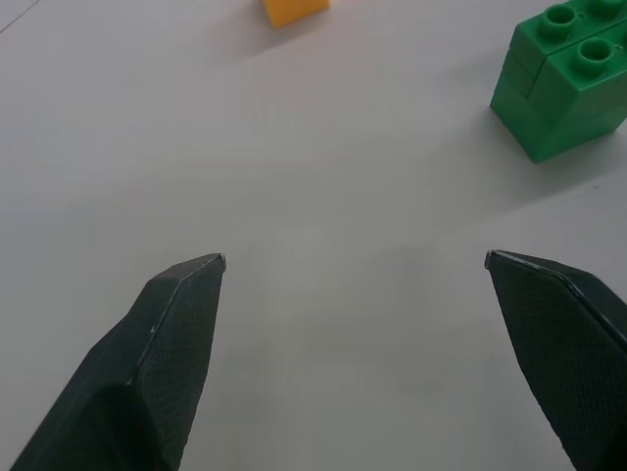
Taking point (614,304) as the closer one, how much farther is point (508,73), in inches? 2.6
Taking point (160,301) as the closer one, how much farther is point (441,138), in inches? 2.9
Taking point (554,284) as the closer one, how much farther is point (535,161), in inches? 2.4
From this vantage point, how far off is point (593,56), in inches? 4.3
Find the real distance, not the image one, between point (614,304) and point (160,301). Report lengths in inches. 3.1
